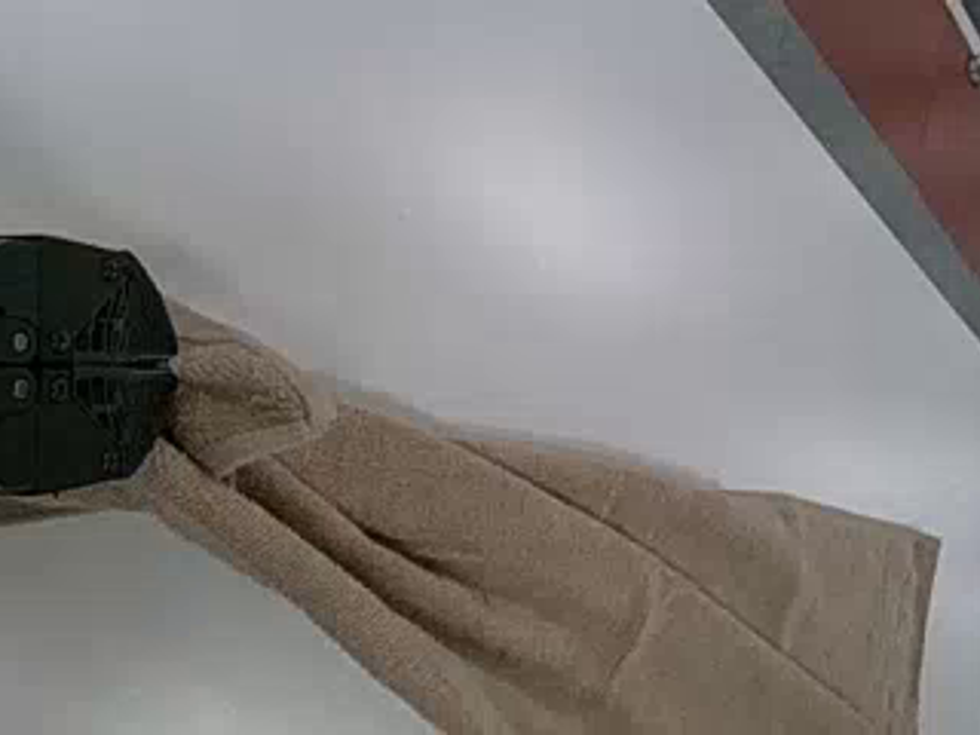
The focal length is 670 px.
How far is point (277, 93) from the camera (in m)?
0.288
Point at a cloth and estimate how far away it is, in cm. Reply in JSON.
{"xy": [561, 589], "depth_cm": 34.0}
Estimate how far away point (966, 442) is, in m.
0.631
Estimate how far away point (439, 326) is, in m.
0.328
